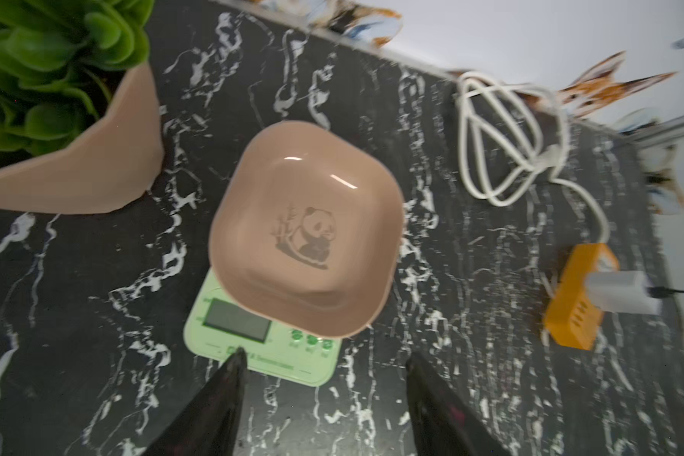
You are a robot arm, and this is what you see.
the electronic scale at (286,353) lateral offset - Left: 3.6 centimetres
TCP to the electronic scale at (286,353) along tool axis - 8.7 centimetres
